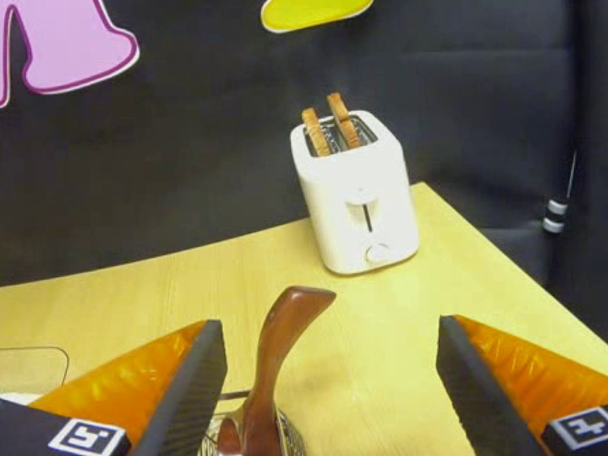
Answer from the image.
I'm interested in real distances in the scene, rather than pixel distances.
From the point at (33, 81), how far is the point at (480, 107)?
0.614 metres
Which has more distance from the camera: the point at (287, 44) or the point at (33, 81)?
the point at (287, 44)
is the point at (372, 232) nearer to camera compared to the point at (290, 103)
yes
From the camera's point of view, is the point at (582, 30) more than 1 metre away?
no
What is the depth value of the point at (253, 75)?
0.529 metres
